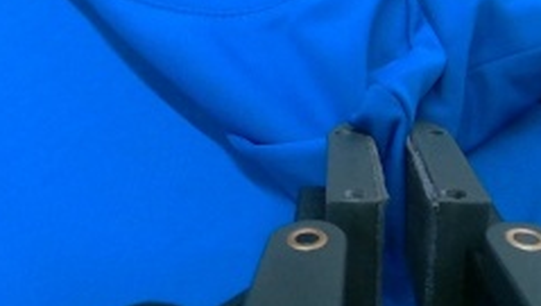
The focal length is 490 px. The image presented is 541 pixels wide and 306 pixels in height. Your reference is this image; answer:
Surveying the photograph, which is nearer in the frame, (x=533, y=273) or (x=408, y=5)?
(x=533, y=273)

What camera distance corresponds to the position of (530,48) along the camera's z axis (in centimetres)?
9.6

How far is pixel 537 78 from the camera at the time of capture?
95 millimetres

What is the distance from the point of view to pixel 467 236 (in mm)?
73

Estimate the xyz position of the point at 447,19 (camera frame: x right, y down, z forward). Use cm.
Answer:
(4.2, -3.2, 11.1)

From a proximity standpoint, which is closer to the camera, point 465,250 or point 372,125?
point 465,250

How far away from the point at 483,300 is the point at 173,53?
106mm

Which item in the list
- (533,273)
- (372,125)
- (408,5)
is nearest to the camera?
(533,273)

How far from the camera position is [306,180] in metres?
0.107

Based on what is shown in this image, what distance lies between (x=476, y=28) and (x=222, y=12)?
0.245ft

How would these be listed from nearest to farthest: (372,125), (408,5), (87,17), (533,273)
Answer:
(533,273)
(372,125)
(408,5)
(87,17)

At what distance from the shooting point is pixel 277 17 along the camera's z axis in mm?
136

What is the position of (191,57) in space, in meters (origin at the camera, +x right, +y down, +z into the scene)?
(-0.021, -0.026, 0.138)

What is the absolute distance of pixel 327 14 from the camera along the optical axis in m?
0.128

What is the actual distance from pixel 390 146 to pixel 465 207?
2.9 cm

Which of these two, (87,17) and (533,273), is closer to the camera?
(533,273)

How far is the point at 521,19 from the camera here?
99mm

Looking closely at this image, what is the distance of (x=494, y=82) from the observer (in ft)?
0.322

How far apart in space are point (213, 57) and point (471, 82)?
69 mm

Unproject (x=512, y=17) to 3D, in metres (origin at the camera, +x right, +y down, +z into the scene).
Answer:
(0.053, -0.030, 0.100)

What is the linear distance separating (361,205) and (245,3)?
9.1 centimetres

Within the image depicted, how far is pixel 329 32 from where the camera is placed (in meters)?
0.123

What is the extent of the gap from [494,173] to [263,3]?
83mm
